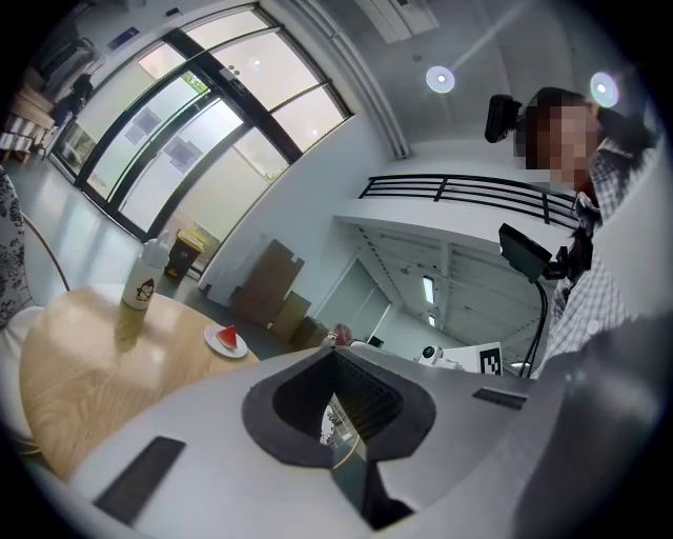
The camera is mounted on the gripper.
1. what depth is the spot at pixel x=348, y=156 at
about 2.66 meters
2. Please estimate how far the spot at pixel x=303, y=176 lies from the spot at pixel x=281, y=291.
about 1.86 meters
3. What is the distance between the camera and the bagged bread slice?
I can't see the bagged bread slice here.
